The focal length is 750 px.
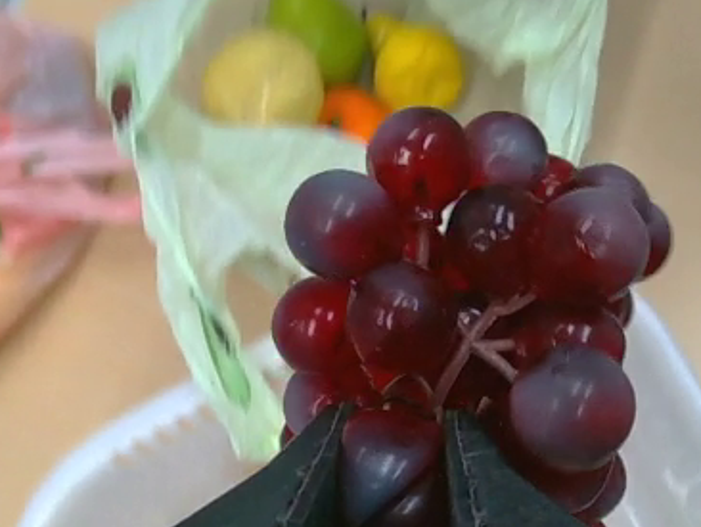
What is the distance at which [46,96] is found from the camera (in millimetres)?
541

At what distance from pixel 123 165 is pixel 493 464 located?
0.438 metres

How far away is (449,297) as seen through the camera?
0.139m

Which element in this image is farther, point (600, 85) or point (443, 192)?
point (600, 85)

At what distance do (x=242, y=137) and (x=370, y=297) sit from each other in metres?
0.281

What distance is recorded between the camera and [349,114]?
506 mm

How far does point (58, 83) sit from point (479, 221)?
1.579 feet

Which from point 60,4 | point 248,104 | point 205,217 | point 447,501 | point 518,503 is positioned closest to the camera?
point 518,503

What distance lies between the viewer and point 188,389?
376mm

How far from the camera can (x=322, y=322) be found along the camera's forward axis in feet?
0.488

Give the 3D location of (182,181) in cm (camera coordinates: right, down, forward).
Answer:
(-8.1, -3.9, 38.4)

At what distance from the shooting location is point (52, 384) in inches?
21.32

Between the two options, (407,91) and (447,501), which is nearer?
(447,501)

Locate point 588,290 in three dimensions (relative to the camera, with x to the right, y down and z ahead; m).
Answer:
(0.044, 0.005, 0.136)

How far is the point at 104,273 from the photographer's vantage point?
0.563m

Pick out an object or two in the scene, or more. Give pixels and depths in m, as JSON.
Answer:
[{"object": "pale green plastic bag", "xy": [203, 194], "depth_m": 0.383}]

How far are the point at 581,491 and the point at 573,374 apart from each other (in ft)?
0.084

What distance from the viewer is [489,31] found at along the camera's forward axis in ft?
1.421
